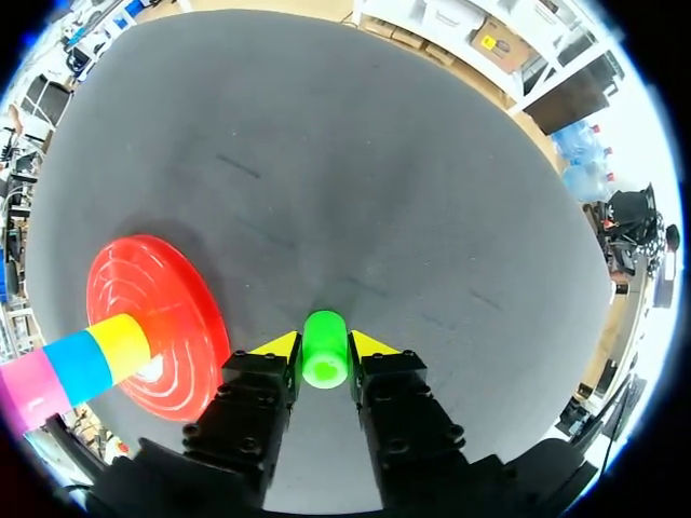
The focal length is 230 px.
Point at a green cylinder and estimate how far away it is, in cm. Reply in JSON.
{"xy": [325, 335], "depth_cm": 10.3}
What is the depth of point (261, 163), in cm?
14.6
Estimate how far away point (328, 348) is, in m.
0.092
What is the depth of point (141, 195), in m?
0.143
